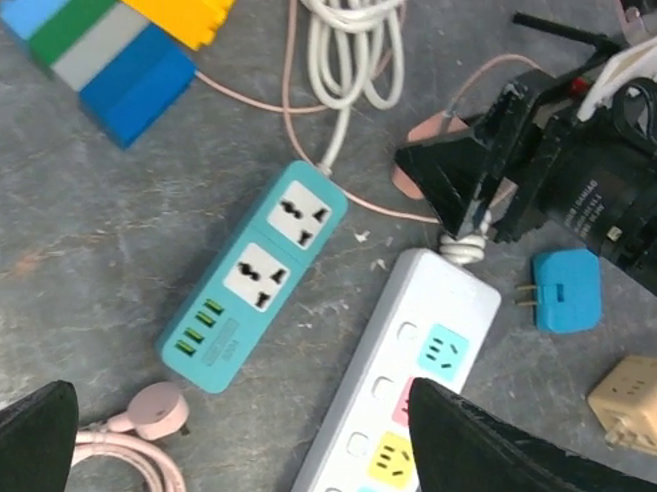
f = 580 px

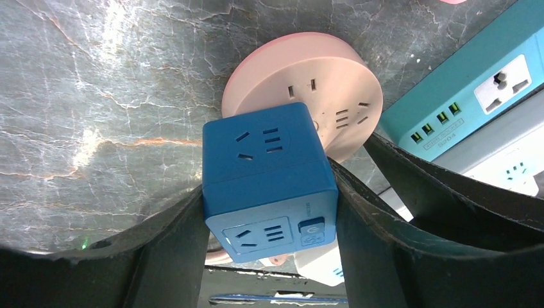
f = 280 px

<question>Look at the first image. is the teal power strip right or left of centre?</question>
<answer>Left.</answer>
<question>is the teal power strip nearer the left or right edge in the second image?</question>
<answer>Right.</answer>
